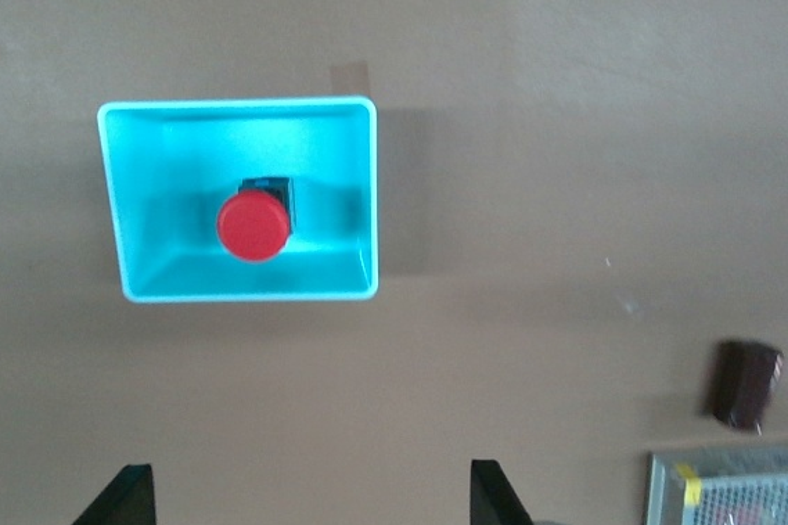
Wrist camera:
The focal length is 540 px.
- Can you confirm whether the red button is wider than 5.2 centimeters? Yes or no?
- no
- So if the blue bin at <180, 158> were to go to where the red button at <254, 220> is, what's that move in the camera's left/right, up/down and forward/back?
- 5.9 centimeters to the right, then 4.6 centimeters down, then 6.5 centimeters back
